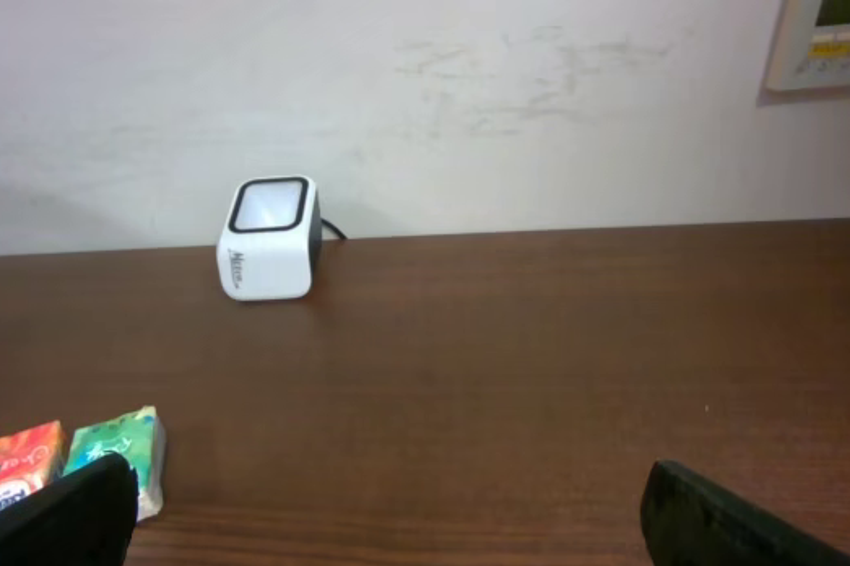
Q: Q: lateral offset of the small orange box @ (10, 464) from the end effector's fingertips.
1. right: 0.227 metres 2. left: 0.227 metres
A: 2
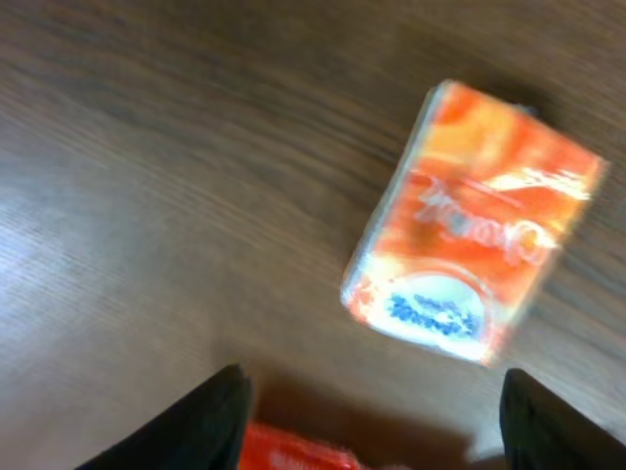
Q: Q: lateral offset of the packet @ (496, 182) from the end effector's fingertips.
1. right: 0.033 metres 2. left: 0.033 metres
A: 1
